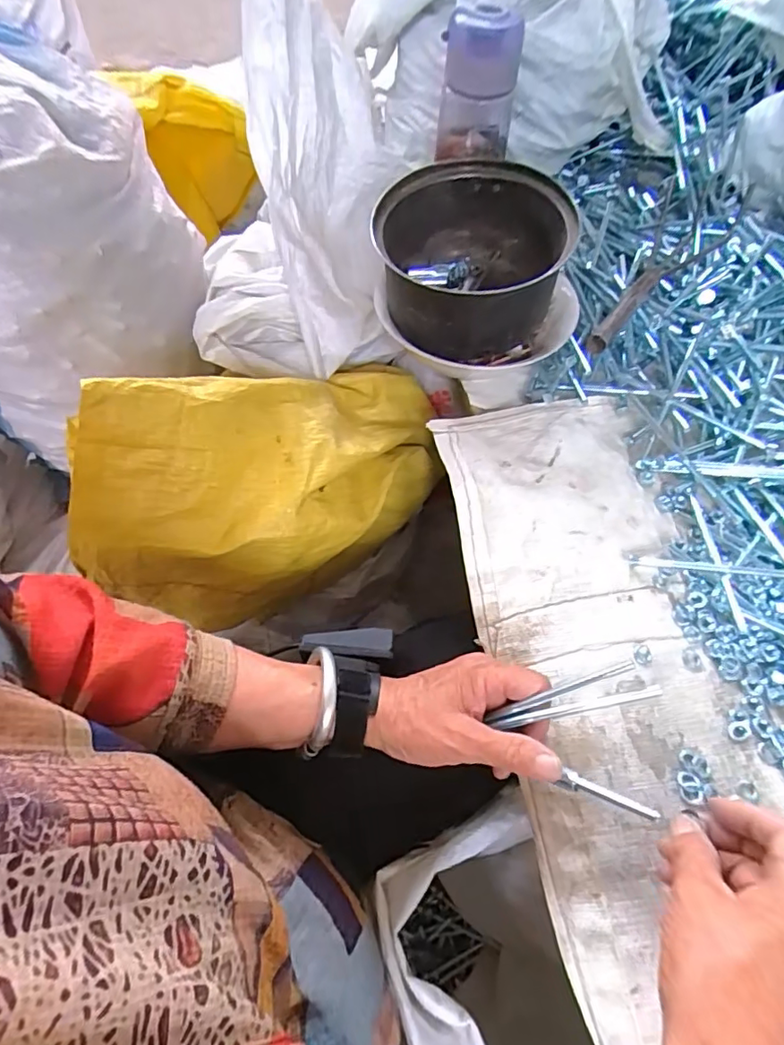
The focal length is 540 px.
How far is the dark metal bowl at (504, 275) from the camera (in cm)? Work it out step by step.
Endpoints: (371, 239), (578, 239)
Physical span ≈ 19.9 cm
Apparent span = 578 - 371 = 207 px
Depth = focal length × physical span / apparent span = 540 × 19.9 / 207 = 51.9 cm
